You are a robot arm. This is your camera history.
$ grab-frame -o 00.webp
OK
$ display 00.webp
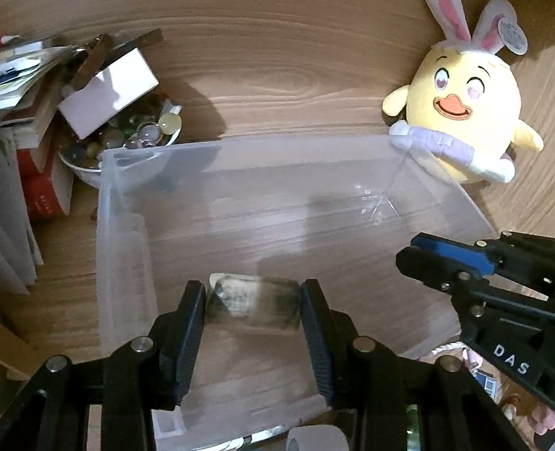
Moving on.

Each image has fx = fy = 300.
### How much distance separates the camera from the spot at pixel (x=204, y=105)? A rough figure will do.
About 28 centimetres.

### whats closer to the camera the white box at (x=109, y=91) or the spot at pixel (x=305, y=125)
Should be the white box at (x=109, y=91).

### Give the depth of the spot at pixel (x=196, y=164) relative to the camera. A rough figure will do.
The spot at pixel (x=196, y=164) sits about 19 centimetres away.

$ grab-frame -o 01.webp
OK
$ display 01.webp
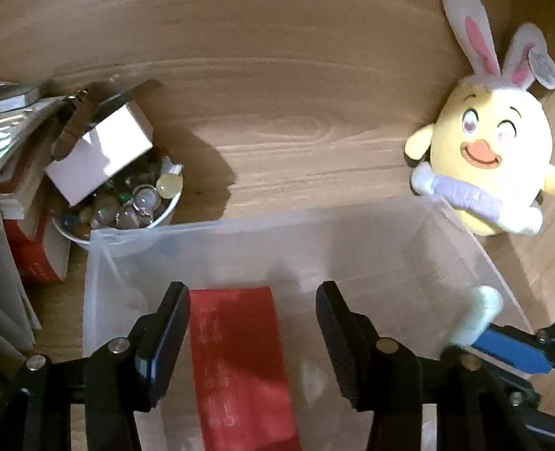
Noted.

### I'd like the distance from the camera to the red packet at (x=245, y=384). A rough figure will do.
Roughly 15 centimetres from the viewpoint.

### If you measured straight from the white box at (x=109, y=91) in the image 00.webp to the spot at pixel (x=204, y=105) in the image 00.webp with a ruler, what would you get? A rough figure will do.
They're about 13 centimetres apart.

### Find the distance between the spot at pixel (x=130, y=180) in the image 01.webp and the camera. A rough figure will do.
Estimated at 20 centimetres.

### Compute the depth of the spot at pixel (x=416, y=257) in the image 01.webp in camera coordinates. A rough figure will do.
It's 25 centimetres away.

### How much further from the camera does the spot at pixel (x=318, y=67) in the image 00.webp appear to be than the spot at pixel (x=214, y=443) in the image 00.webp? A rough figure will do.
Approximately 18 centimetres.

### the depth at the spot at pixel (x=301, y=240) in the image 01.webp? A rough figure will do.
The camera is 20 centimetres from the spot at pixel (x=301, y=240) in the image 01.webp.

